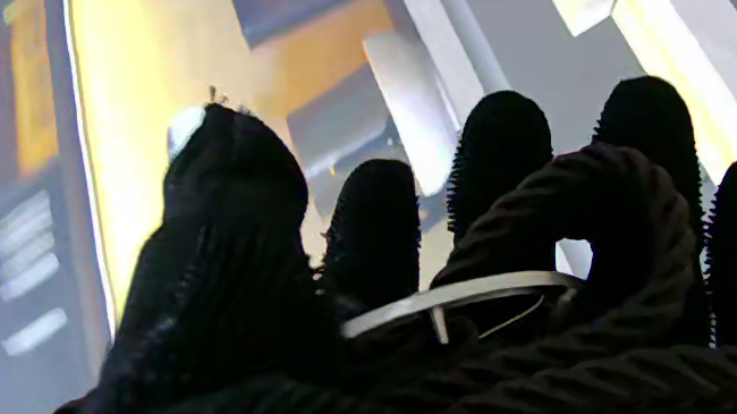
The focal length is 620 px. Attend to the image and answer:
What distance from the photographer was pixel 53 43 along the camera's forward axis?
0.74m

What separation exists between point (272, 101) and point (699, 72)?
0.34 meters

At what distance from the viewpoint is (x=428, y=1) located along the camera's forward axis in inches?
19.09

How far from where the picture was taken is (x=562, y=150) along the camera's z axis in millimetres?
409

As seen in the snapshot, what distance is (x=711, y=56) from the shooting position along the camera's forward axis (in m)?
0.37

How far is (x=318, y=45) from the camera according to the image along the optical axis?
534 mm

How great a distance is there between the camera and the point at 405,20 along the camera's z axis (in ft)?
1.62

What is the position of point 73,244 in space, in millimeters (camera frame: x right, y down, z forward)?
(-270, 33, 650)

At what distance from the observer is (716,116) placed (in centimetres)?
35.9

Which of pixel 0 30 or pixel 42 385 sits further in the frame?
pixel 0 30

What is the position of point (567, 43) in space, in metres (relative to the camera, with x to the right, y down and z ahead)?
(0.141, -0.116, 0.419)

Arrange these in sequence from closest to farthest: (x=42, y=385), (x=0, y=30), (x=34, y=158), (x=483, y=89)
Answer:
1. (x=483, y=89)
2. (x=42, y=385)
3. (x=34, y=158)
4. (x=0, y=30)

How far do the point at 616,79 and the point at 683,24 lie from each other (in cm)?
5.7

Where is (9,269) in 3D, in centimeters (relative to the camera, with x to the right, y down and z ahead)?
(-34.6, 5.9, 69.5)

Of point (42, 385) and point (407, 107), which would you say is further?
point (42, 385)

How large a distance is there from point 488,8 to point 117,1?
42.6cm

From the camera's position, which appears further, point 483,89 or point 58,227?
point 58,227

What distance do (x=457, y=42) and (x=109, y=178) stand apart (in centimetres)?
36.7

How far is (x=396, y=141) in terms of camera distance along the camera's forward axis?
477mm

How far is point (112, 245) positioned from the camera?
24.42 inches

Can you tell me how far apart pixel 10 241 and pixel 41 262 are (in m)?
0.06

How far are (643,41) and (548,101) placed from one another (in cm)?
7.6

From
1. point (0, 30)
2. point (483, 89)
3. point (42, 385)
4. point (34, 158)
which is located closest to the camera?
point (483, 89)
